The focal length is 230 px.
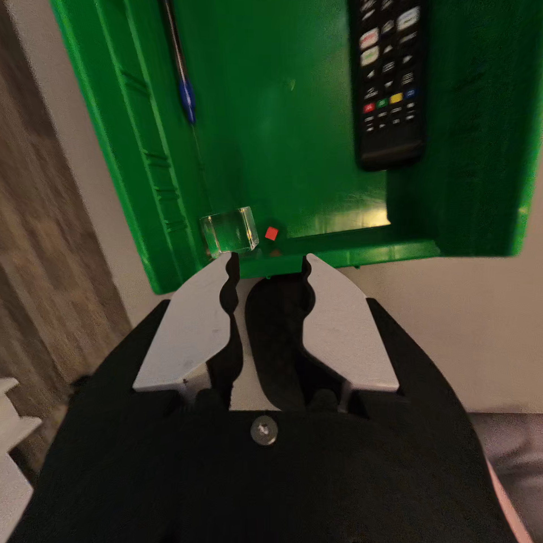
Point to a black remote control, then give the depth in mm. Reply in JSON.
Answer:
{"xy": [387, 88], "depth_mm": 164}

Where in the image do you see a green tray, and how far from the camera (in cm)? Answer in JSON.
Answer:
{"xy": [338, 258], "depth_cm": 18.1}

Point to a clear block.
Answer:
[229,230]

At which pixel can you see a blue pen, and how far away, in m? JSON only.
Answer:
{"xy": [185, 94], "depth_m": 0.189}

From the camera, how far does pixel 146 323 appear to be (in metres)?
0.08

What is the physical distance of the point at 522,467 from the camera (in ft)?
1.03

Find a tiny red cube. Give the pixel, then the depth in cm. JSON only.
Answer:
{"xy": [271, 234], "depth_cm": 22.1}

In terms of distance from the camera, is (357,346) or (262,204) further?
(262,204)

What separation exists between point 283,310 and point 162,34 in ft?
0.84

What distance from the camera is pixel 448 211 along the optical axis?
155mm

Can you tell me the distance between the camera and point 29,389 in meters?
1.53

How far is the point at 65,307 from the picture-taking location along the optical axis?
1257 millimetres

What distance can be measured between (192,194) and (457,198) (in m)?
0.20

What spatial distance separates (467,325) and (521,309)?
4.8 centimetres

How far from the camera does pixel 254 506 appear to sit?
0.04 m

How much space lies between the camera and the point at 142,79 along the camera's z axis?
0.513 feet

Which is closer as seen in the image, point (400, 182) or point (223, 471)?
point (223, 471)

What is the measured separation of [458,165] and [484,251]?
0.182 ft

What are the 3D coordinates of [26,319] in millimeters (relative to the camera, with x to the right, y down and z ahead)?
(-1430, 281, 1328)

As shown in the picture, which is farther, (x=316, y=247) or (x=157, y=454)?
(x=316, y=247)

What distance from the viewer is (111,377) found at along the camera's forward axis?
63 mm

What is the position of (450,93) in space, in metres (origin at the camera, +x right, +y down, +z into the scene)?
(0.109, -0.109, 0.139)
